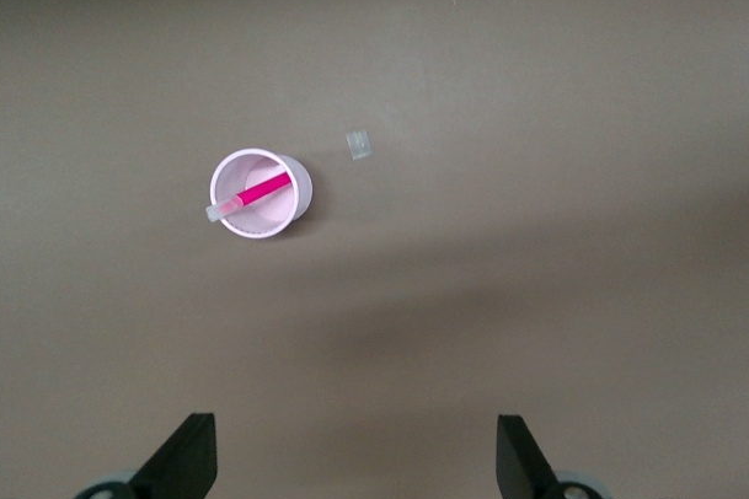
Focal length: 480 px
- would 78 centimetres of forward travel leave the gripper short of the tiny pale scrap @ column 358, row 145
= no
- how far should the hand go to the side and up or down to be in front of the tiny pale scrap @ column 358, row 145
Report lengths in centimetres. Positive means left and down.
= (2.6, -14.3)
